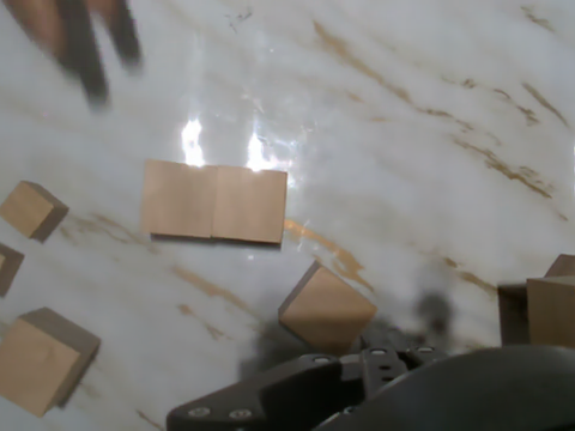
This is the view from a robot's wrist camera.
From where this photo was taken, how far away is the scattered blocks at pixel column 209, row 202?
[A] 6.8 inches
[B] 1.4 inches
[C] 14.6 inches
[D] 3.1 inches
[C] 14.6 inches
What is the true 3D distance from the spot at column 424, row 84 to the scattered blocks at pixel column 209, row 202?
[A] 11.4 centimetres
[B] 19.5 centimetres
[B] 19.5 centimetres
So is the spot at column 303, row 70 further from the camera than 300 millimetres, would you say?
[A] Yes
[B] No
[A] Yes
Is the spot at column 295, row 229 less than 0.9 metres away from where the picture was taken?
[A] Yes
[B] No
[A] Yes
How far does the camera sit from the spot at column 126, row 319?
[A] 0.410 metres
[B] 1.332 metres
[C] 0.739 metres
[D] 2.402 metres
[A] 0.410 metres
